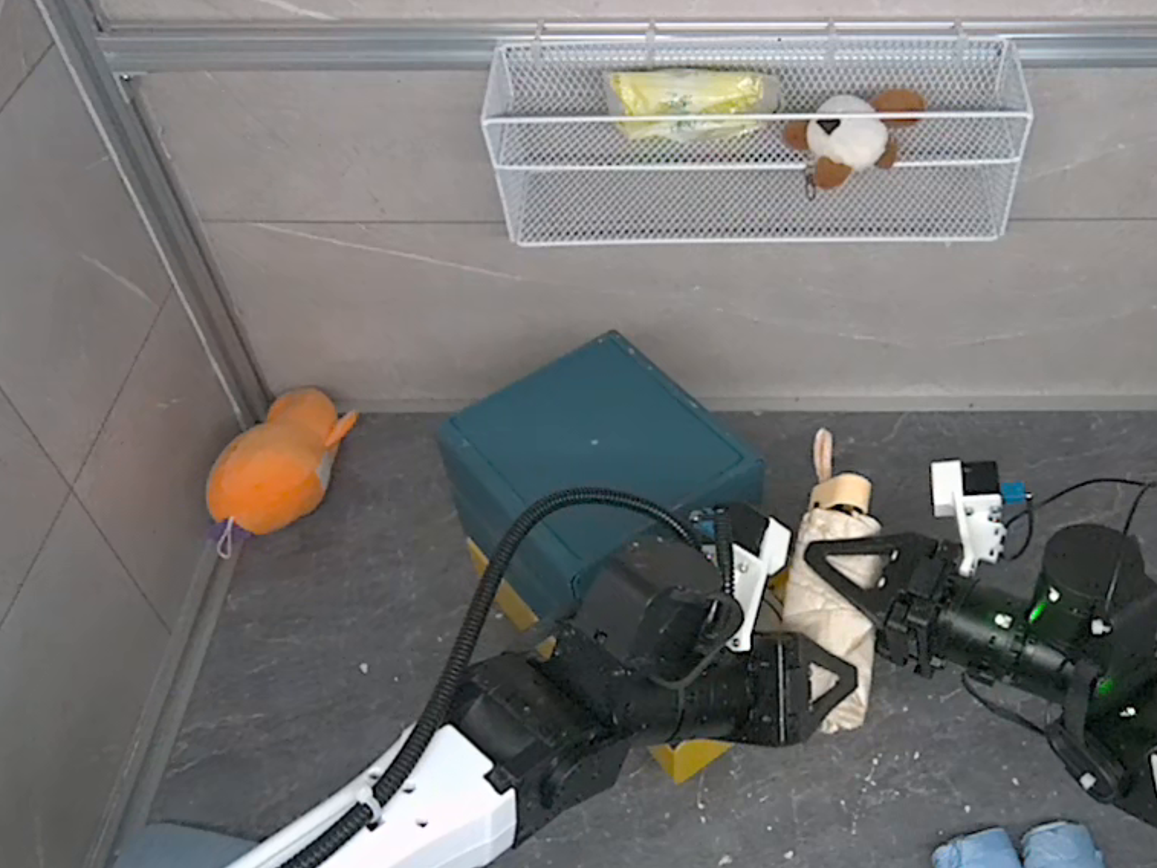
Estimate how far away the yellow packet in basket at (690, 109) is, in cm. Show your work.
Edge pixels: (609, 109), (772, 109)
True span ≈ 12.7 cm
Apparent span = 772 - 609 = 163 px
Focal length ≈ 1110 px
Depth = focal length * true span / apparent span = 1110 * 12.7 / 163 = 86.5 cm
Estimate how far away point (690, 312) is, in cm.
117.1
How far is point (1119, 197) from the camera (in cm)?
106.0
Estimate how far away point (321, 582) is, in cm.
108.9
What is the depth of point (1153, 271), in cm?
113.6
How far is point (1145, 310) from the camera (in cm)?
118.5
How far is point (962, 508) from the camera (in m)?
0.757
